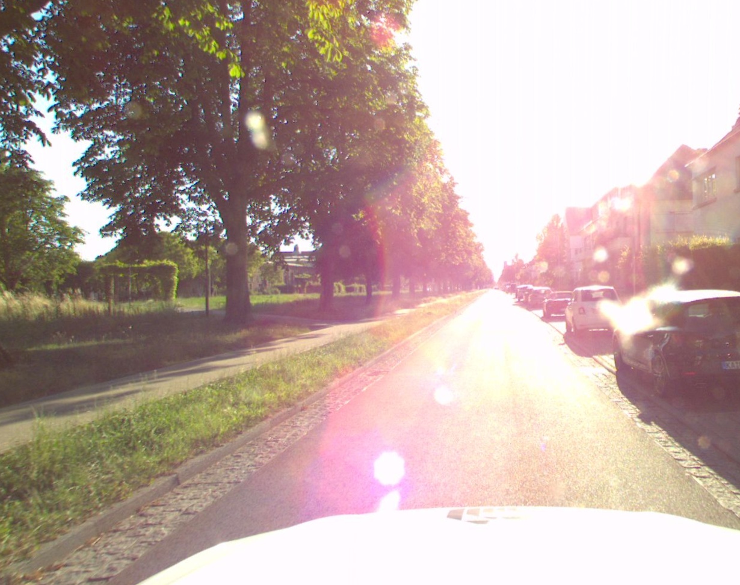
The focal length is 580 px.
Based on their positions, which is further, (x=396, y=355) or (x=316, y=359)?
(x=396, y=355)

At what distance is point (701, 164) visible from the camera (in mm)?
23864

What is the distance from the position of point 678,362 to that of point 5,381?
32.0 ft

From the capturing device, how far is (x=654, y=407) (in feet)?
22.7

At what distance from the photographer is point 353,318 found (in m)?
28.0

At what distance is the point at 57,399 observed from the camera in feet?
29.9

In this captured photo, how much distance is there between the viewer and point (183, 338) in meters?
16.4

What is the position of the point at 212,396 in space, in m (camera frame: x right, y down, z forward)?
(-2.02, 1.39, 8.50)

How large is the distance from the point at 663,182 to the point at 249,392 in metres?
38.1

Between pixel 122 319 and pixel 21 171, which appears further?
pixel 122 319

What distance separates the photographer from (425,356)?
44.5ft

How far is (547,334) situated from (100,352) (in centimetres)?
1210

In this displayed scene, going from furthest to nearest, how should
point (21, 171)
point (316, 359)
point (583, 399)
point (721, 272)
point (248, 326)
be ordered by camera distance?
point (248, 326) > point (721, 272) > point (21, 171) > point (316, 359) > point (583, 399)

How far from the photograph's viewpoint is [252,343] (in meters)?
16.4

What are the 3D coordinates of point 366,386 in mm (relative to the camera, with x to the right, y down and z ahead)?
(23, 1522, 9779)

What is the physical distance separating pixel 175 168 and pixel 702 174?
21.2 metres

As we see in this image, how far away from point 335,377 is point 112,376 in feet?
12.4

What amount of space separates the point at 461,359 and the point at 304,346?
4706mm

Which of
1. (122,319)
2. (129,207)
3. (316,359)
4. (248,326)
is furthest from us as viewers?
(122,319)

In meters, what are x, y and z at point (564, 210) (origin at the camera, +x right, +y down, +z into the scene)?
(26.43, -10.88, 74.96)

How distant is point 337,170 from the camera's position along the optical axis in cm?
2487

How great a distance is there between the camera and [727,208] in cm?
2125

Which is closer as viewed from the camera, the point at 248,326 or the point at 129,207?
the point at 248,326
